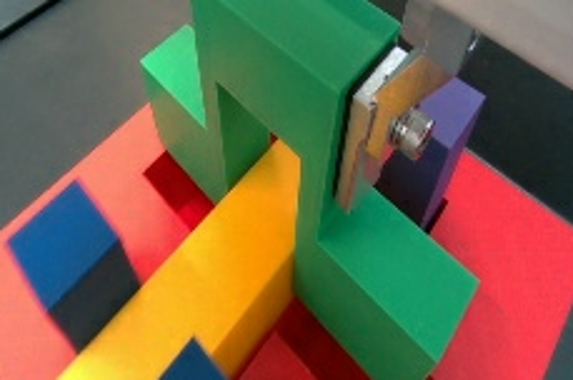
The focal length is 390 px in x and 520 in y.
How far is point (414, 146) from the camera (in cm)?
10.6
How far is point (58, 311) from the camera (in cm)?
13.1
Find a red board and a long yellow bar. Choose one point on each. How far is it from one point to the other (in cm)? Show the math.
Red board: pixel (529, 263), depth ~ 18.7 cm
Long yellow bar: pixel (228, 283), depth ~ 15.6 cm
Gap across the image ~ 14.2 cm
Depth gap = 18.7 - 15.6 = 3.1 cm
Straight-line distance = sqrt(gap across the image**2 + depth gap**2) = sqrt(14.2**2 + 3.1**2) = 14.5 cm
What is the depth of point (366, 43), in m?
0.109
